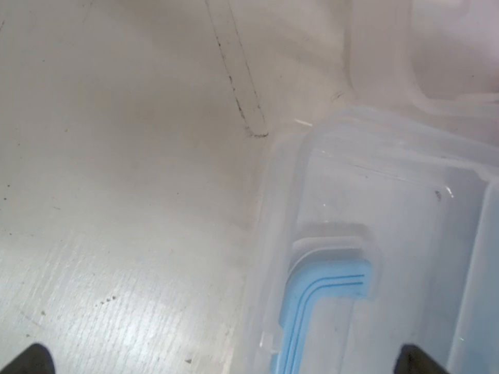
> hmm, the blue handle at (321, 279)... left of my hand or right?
Right.
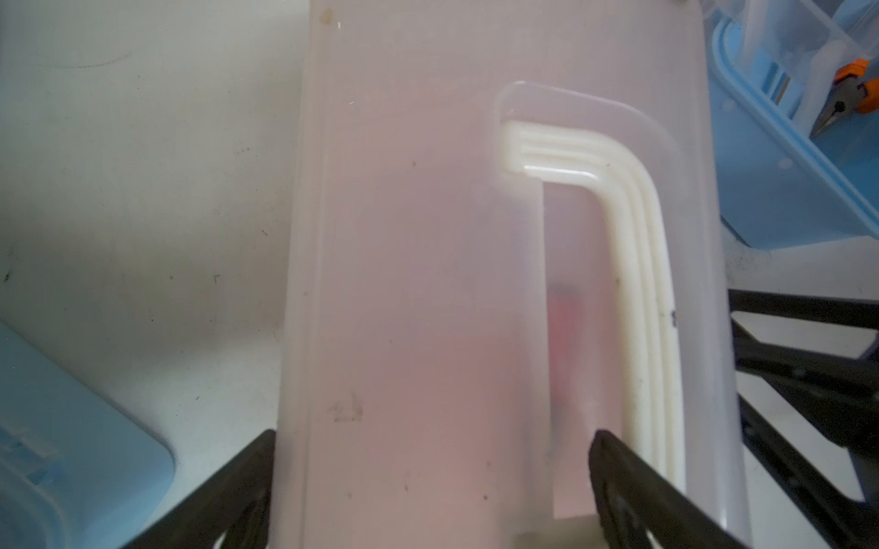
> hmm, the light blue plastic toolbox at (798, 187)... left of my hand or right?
Right.
